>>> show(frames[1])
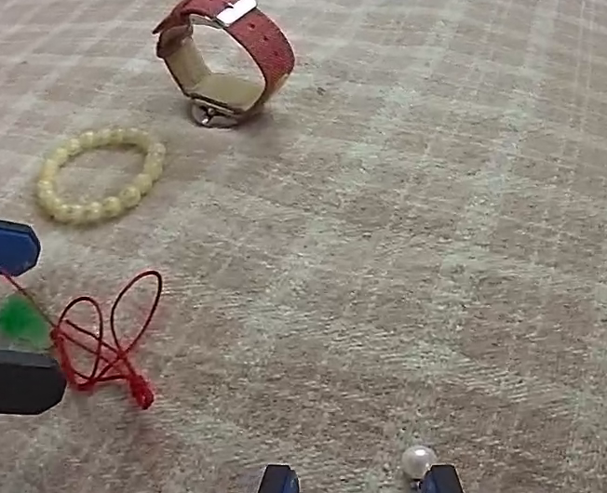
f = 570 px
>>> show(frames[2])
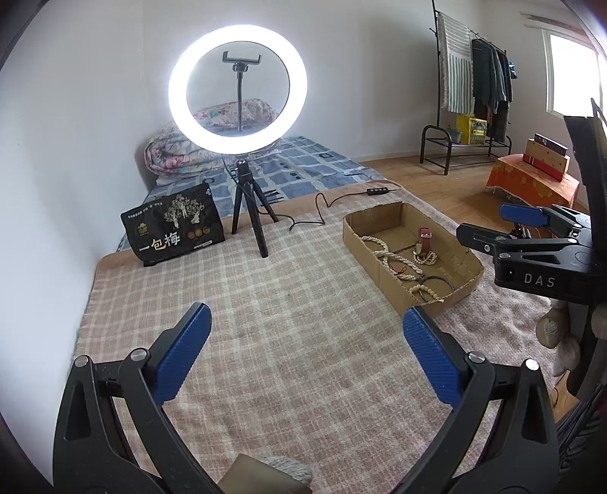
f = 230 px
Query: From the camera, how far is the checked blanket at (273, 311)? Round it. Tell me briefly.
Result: Roughly 36 cm.
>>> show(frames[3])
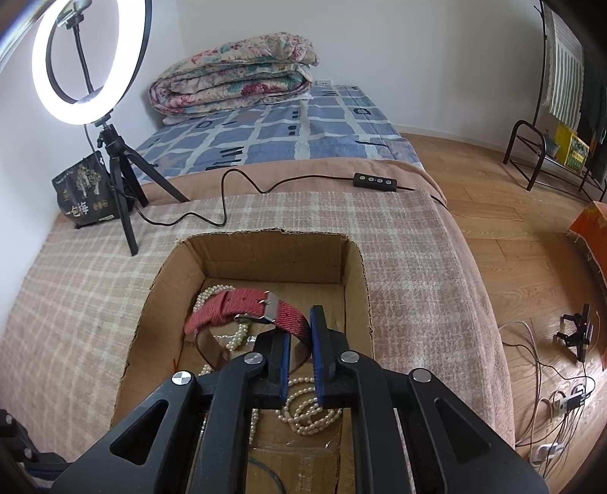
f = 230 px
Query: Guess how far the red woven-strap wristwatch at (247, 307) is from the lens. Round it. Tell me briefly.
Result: Somewhere near 9 cm.
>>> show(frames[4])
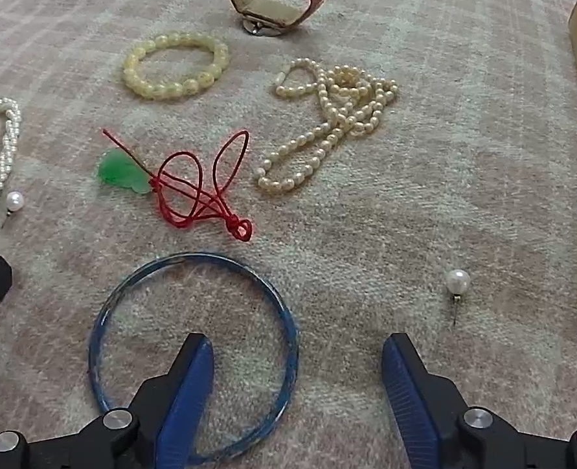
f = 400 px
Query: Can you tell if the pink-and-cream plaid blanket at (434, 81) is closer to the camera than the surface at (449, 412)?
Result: no
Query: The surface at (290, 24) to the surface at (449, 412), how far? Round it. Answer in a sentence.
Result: I'd say 19 cm.
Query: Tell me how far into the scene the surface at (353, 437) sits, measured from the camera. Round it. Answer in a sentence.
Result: The surface at (353, 437) sits about 10 cm away.
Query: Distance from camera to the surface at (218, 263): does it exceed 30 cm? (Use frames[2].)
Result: yes
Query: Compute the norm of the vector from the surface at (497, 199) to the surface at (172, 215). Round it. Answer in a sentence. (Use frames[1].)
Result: I'd say 11 cm.
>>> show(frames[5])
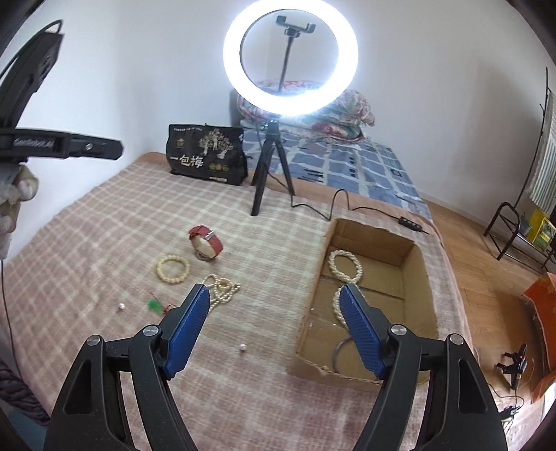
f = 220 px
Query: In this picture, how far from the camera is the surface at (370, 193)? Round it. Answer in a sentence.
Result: It's about 64 cm away.
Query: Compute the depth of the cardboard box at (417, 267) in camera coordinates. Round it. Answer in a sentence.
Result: I'd estimate 30 cm.
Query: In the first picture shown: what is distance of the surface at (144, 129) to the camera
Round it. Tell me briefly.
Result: About 23 cm.
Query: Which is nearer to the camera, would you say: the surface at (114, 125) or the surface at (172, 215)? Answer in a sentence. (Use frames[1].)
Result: The surface at (172, 215) is closer.
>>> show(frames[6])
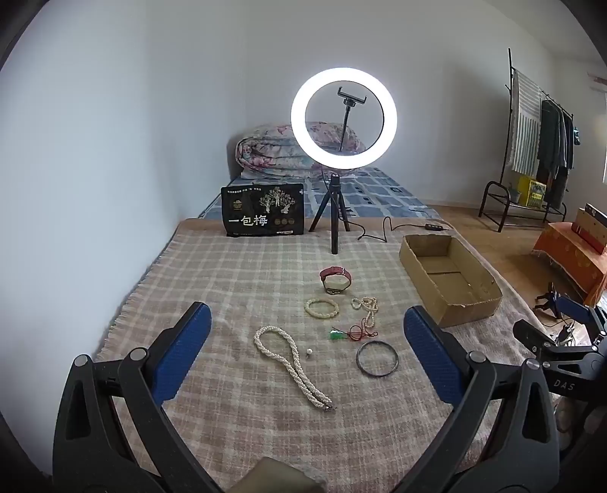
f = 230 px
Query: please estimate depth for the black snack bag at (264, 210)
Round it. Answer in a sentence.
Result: The camera is 63 cm from the black snack bag at (264, 210).
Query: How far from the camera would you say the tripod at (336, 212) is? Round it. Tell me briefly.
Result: About 59 cm.
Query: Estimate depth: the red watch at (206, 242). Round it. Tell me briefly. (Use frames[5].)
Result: Around 31 cm.
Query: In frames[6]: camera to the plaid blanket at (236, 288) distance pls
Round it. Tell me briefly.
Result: Around 45 cm.
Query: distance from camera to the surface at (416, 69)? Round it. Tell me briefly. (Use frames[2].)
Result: Estimated at 152 cm.
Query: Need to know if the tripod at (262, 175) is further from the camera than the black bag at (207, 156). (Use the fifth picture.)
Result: no
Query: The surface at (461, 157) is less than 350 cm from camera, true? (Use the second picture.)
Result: yes
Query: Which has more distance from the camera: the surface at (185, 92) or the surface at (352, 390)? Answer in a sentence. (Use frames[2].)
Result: The surface at (185, 92) is more distant.
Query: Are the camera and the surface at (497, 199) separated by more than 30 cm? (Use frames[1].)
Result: no
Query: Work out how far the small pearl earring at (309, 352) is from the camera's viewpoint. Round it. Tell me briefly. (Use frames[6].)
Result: Somewhere near 33 cm.
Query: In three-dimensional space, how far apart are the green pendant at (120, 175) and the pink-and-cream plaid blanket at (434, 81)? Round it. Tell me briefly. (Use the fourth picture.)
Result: Estimated: 15 cm.
